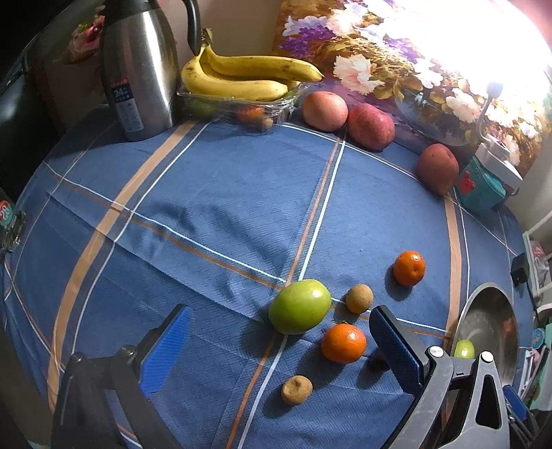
Could you estimate how far the surface at x=130, y=273 is from the camera, in centimetres? A rough figure will do.
17
Looking at this photo, what's the depth of the surface at x=383, y=321, in centimetres? A rough figure will do.
9
The surface at x=433, y=184 is how far from the camera, in centimetres? A rough figure will do.
26
Please tell me the depth of the surface at x=412, y=316 as seen from the camera. In centimetres, please. A rough figure will do.
19
Estimate, in the real 3D scene, the distance from the surface at x=433, y=184 to the surface at x=383, y=321. In centimetres, please. A rough figure will do.
28
Less than 40cm from the camera: is that where the surface at x=255, y=321 is?
Yes
